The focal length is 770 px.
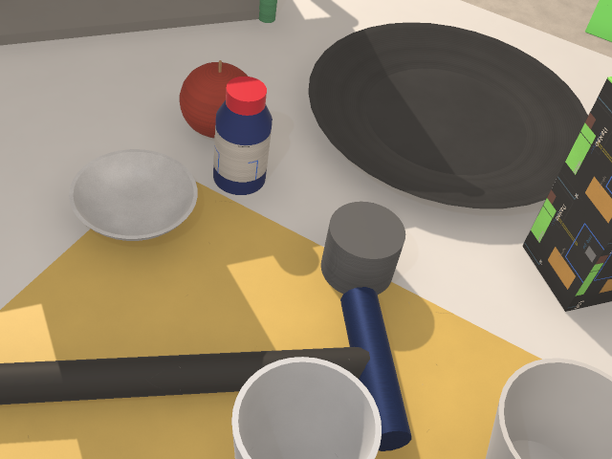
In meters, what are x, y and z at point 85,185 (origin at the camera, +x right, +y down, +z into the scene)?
(-0.168, -0.034, 0.586)

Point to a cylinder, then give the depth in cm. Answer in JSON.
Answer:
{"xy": [362, 247], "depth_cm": 53.8}

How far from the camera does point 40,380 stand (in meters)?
0.462

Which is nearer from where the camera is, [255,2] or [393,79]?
[393,79]

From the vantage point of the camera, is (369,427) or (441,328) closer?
(369,427)

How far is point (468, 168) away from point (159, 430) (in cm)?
35.1

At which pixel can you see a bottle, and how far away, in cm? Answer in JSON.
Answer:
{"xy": [242, 137], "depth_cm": 57.5}

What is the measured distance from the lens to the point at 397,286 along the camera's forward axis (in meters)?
0.577

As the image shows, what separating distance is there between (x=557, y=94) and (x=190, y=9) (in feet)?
1.216

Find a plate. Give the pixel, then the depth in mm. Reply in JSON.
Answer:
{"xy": [446, 114], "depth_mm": 718}

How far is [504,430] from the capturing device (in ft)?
1.375

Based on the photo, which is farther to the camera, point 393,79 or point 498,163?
point 393,79

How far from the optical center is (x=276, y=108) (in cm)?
70.0

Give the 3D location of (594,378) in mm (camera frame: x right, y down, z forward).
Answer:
(171, 88, 456)

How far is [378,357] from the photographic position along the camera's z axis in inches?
19.70

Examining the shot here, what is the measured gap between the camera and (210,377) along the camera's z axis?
0.480 meters

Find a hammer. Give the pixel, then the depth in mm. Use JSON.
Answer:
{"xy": [221, 371], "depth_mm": 482}

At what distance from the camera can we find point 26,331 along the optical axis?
511 millimetres

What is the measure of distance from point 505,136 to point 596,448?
324 millimetres

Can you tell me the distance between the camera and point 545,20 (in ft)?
7.999

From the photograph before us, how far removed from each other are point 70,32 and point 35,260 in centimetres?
27.4
